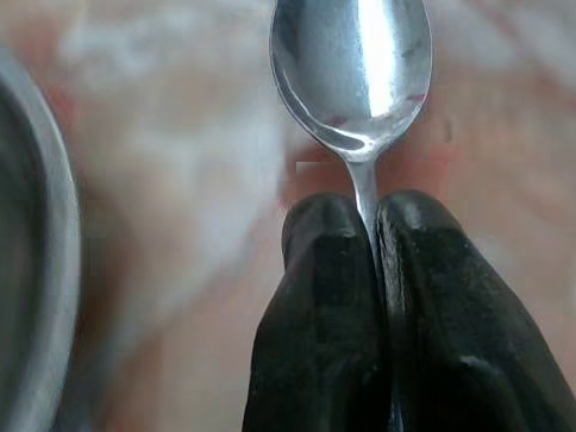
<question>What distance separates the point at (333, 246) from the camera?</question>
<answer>0.076 m</answer>
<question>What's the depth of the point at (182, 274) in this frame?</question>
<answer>0.127 m</answer>
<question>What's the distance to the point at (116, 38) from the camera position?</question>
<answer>0.175 m</answer>
